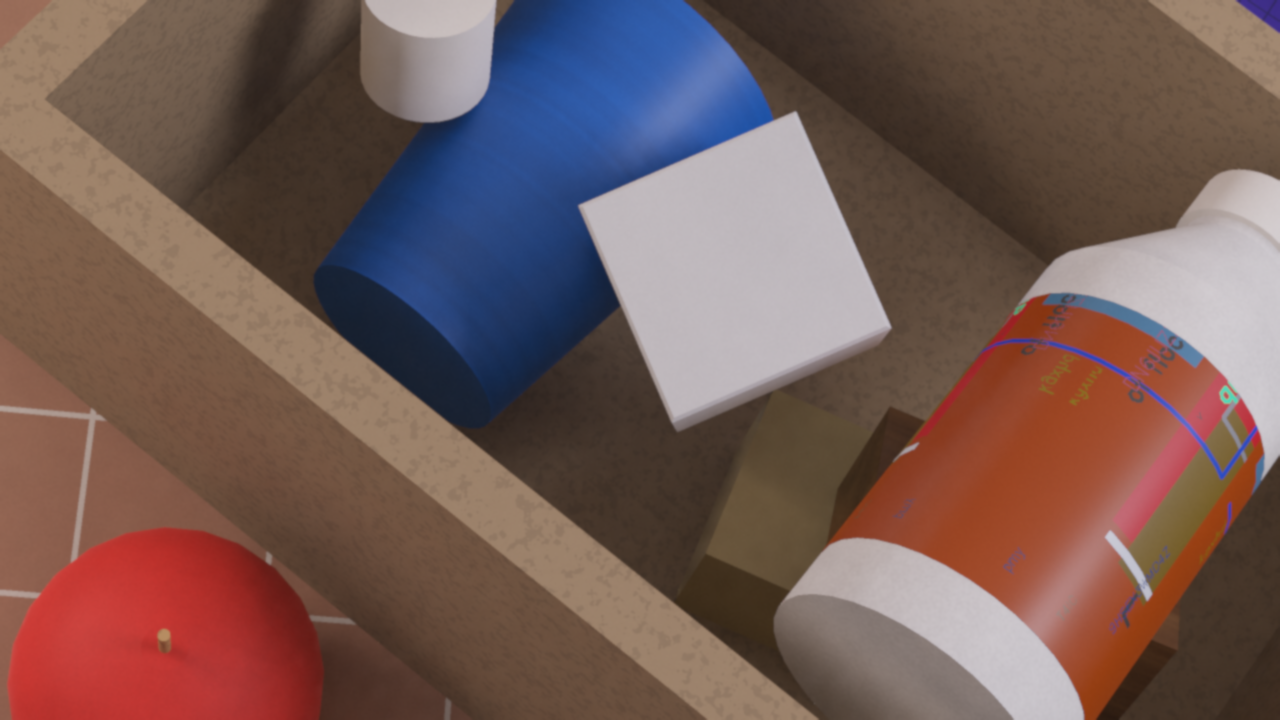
(1) Depth reading at the cube at (736, 271) (cm)? Number only.
Solution: 50.0
(2) Measure the straight-line distance from the cup at (507, 191) to the cube at (736, 271). (in cm) Number only.
Solution: 6.8
(3) Find the real distance, not the image one, between the bottle at (1059, 483) and the point at (622, 370). (in cm) Number only.
Solution: 16.0
(4) What depth would a depth sensor at the camera report for the bottle at (1059, 483) (cm)? Number only.
Solution: 47.1
